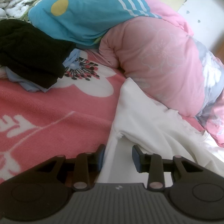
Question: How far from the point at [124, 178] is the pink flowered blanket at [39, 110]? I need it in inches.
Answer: 4.9 in.

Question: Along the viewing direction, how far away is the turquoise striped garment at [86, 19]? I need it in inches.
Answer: 10.2 in.

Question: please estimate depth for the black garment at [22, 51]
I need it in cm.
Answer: 14.2 cm.

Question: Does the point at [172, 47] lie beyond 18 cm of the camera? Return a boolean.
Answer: True

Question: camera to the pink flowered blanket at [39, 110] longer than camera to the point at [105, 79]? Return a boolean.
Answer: False

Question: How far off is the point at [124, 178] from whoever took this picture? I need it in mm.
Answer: 124 mm.

